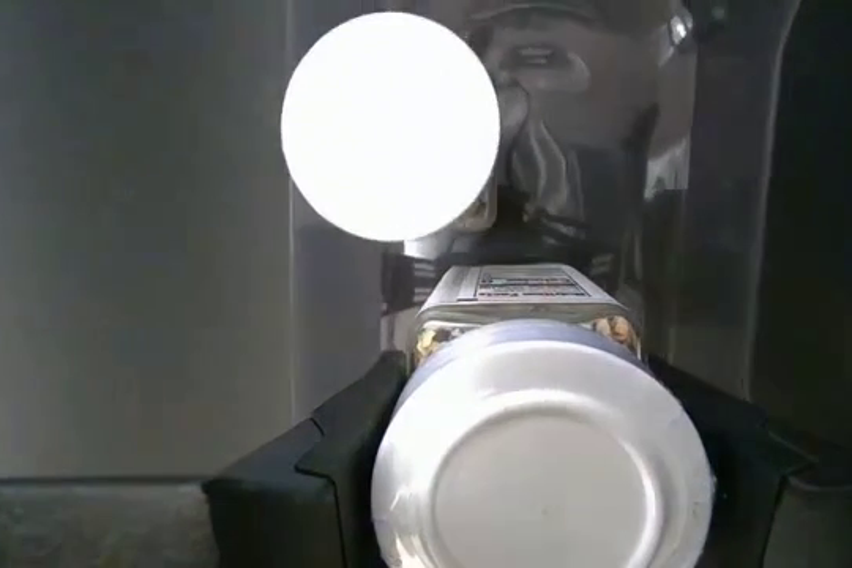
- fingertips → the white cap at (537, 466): 4.3 cm
